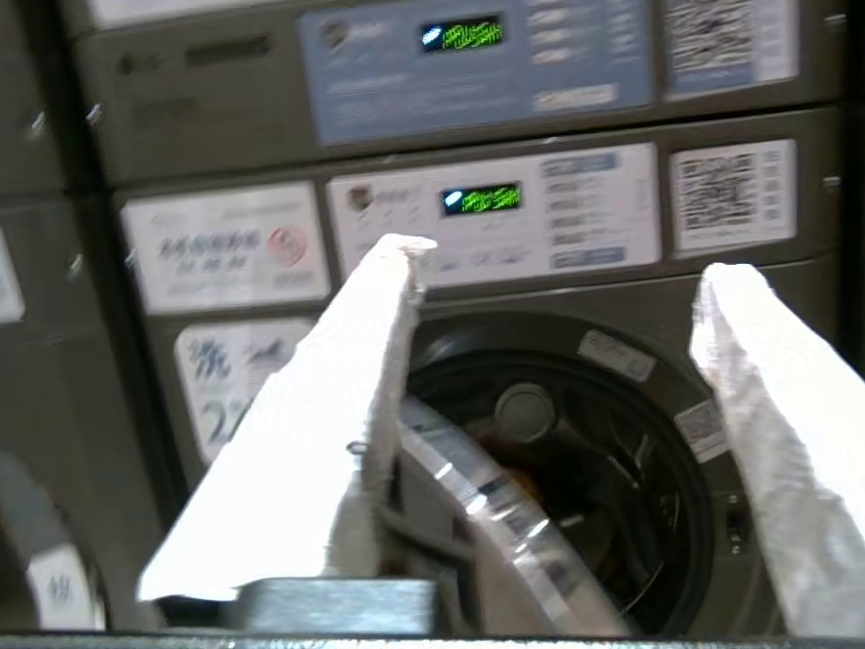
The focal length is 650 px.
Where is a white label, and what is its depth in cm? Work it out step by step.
Pixel: (225, 244)
Endpoints: (220, 192), (232, 307)
Apparent size = √((232 - 220)² + (307 - 192)²) = 116 px
Real size ≈ 10.0 cm
Depth = focal length · real size / apparent size = 650 · 10.0 / 116 = 56.0 cm
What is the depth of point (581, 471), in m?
0.662
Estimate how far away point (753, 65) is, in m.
0.515
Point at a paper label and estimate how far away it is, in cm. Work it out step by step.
Pixel: (577, 220)
Endpoints: (337, 238), (657, 202)
Apparent size = √((657 - 337)² + (238 - 202)²) = 322 px
Real size ≈ 27.1 cm
Depth = focal length · real size / apparent size = 650 · 27.1 / 322 = 54.7 cm
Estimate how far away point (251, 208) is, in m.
0.545
